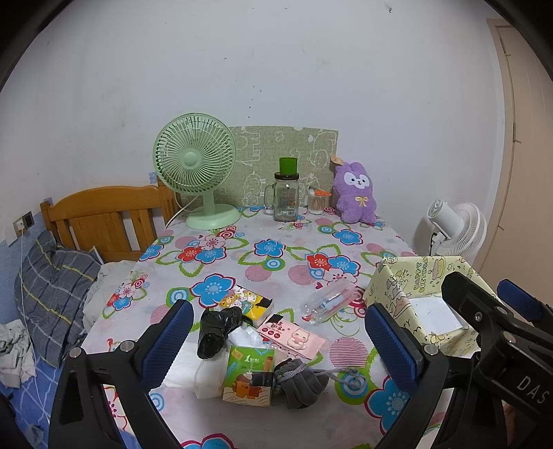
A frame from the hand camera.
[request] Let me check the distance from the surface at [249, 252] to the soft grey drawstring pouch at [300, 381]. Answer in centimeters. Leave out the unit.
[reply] 32.9
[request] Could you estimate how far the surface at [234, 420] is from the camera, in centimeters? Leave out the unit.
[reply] 17.1
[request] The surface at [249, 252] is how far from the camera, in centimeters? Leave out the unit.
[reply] 48.4
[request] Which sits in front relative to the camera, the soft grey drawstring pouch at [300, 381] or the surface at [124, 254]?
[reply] soft grey drawstring pouch at [300, 381]
